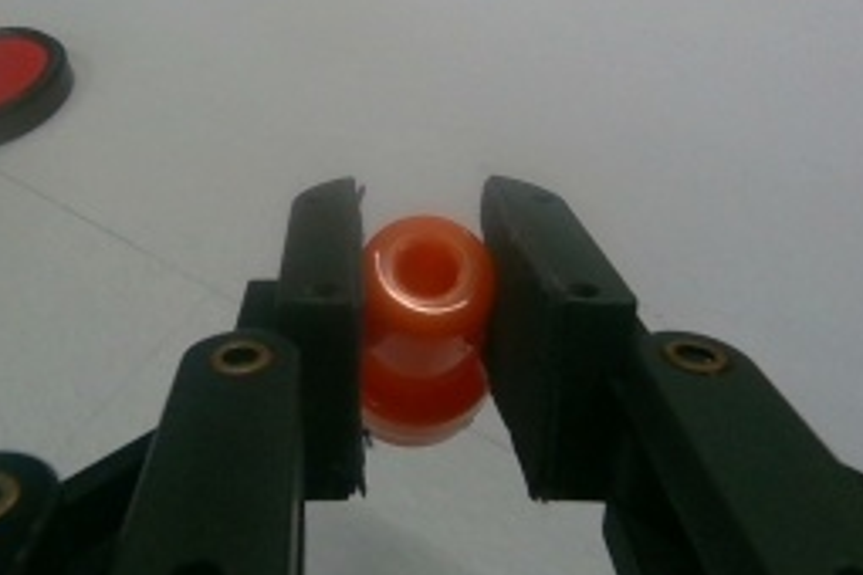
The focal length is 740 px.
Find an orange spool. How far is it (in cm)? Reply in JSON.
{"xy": [424, 258], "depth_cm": 9.5}
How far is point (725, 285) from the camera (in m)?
0.205
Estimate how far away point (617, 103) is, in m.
0.264
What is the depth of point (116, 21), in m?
0.338
